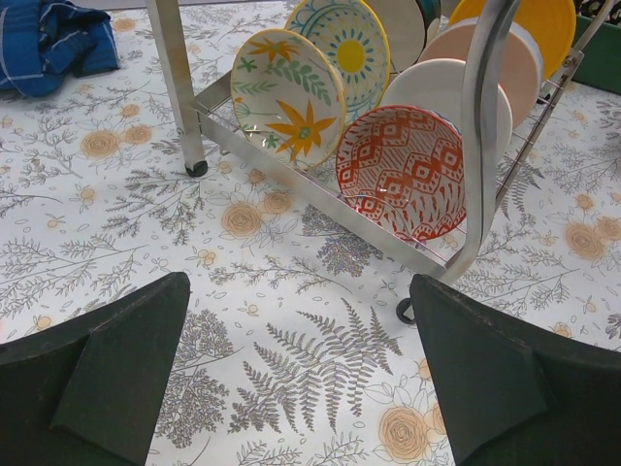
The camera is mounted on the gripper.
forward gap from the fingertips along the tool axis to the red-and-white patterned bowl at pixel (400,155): 7.3 in
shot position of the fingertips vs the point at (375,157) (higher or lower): Lower
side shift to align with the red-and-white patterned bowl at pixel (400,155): Right 3.4 in
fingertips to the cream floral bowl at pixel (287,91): 10.6 in
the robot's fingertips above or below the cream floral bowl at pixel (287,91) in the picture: Below
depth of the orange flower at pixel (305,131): 14.6 in
